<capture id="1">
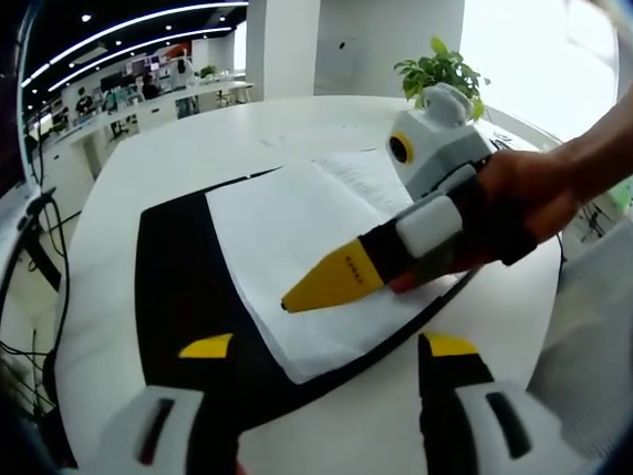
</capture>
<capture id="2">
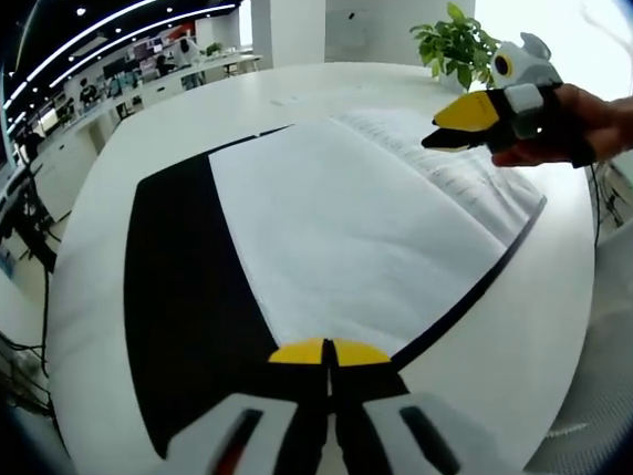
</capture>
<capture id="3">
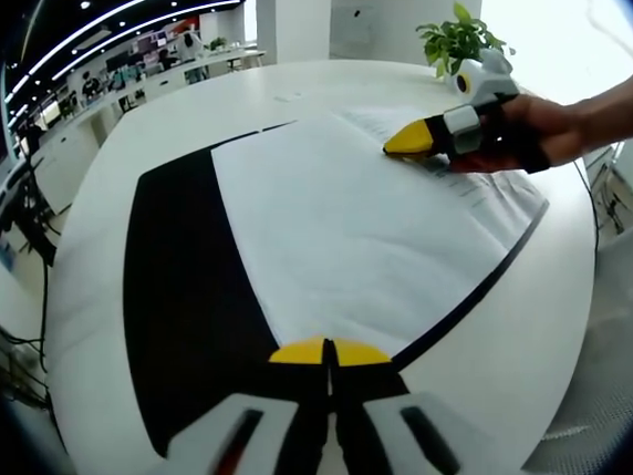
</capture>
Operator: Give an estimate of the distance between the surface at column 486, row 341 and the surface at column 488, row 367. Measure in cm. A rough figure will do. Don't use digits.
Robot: Two centimetres
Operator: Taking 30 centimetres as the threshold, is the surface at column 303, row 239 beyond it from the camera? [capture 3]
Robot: No
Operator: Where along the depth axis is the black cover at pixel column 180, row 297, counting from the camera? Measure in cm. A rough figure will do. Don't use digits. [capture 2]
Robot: Fourteen centimetres
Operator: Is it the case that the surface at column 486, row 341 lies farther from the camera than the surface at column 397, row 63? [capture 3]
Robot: No
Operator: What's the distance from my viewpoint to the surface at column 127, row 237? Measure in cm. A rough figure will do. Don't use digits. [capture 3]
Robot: Eighteen centimetres
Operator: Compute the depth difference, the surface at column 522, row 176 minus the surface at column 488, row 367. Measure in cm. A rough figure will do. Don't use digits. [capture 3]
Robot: Twelve centimetres
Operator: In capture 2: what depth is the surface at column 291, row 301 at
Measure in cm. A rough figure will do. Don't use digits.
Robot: Fourteen centimetres
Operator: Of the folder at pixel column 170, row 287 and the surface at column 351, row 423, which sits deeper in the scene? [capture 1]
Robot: The folder at pixel column 170, row 287
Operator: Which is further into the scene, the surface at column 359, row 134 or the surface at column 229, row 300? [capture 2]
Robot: The surface at column 359, row 134
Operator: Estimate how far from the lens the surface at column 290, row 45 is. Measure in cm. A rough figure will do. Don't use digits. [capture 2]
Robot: Two hundred three centimetres
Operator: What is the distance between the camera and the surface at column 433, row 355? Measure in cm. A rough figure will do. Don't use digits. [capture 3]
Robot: Eleven centimetres
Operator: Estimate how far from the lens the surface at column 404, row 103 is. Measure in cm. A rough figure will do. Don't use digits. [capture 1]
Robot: One hundred seventeen centimetres
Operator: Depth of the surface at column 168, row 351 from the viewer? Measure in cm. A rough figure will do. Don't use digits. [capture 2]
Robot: Twelve centimetres
